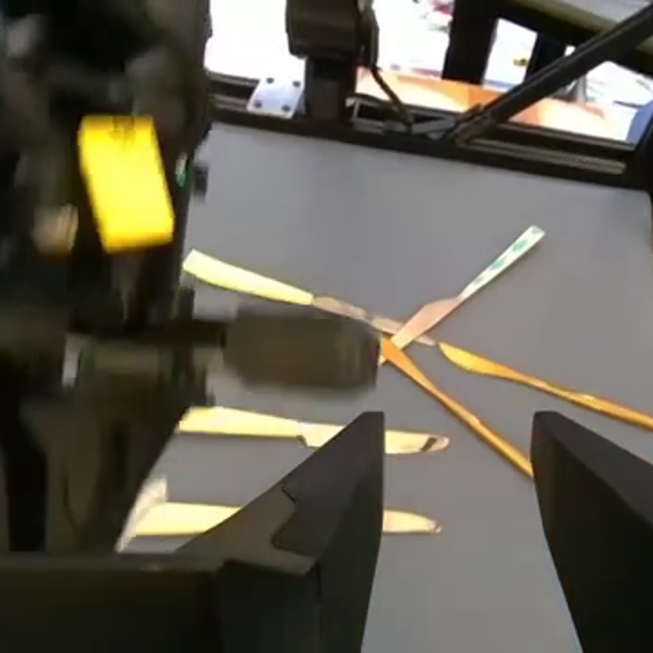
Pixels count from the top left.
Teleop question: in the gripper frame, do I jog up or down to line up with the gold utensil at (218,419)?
down

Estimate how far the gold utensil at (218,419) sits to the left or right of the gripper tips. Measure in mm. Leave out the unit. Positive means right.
-138

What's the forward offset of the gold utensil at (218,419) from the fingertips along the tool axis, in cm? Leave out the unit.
26.2

